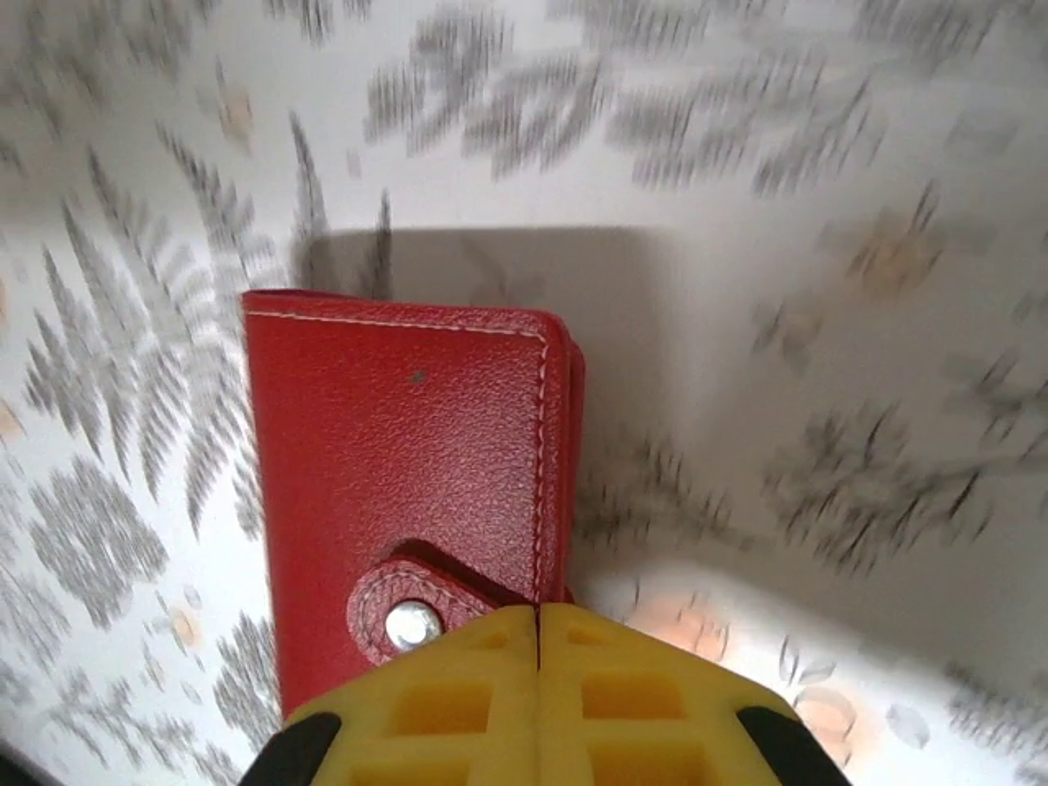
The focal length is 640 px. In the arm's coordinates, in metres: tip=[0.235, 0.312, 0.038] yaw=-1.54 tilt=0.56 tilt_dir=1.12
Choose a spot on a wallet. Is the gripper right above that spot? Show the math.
Wallet: pixel (420, 426)
Where the gripper would land: (604, 565)
Offset right in the image ≈ -0.019 m
Offset up in the image ≈ 0.030 m
Image right, in the arm's axes = (cos(yaw), sin(yaw)) = (cos(-1.54), sin(-1.54)) = (0.031, -1.000)
Image up, in the arm's axes = (-sin(yaw), cos(yaw)) = (1.000, 0.031)
Move = offset right × image right + offset up × image up = -0.019 × (0.031, -1.000) + 0.030 × (1.000, 0.031) = (0.029, 0.020) m
Target = tip + move = (0.235, 0.312) + (0.029, 0.020) = (0.264, 0.332) m
Length of the move = √(0.029² + 0.020²) = 0.035 m
Lined up (within 0.02 m)? 0.035 ≥ 0.02, so no
